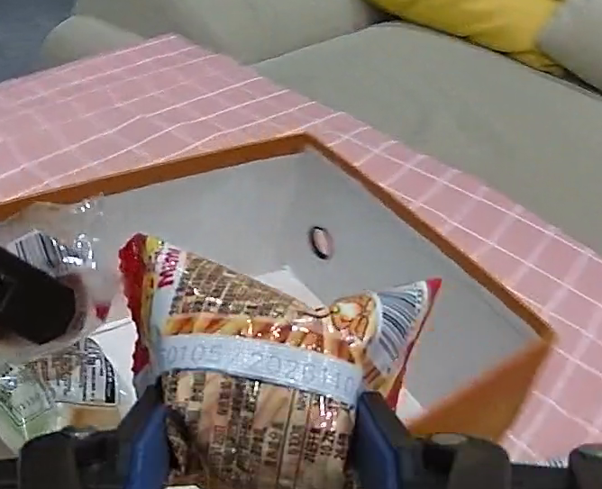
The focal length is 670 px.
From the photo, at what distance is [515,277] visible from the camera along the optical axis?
20.82 inches

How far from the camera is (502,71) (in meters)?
0.871

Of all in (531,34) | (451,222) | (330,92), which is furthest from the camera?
(531,34)

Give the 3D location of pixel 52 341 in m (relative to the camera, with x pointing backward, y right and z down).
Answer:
(-0.163, -0.063, 0.025)

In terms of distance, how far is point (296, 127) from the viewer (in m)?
0.671

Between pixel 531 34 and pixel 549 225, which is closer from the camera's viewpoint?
pixel 549 225

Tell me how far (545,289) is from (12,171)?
0.459 meters

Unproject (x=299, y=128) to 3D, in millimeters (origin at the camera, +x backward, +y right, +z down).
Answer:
(-672, -1, -117)

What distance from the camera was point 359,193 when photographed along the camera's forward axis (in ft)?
1.338

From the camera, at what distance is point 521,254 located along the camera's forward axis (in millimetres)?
552

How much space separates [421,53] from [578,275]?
1.500 ft

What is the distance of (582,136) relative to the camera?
748 mm

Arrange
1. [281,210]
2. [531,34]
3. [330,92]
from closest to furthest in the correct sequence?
[281,210] < [330,92] < [531,34]

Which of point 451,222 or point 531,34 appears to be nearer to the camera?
point 451,222

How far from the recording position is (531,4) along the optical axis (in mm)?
890

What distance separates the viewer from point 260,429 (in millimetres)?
134

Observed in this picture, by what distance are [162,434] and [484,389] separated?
202mm

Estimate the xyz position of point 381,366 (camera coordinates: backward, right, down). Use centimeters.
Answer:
(-15.1, 1.8, 2.8)

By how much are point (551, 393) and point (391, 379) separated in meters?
0.324

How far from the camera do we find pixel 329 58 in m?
0.858

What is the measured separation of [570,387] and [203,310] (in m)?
0.369

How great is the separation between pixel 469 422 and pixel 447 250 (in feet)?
0.314
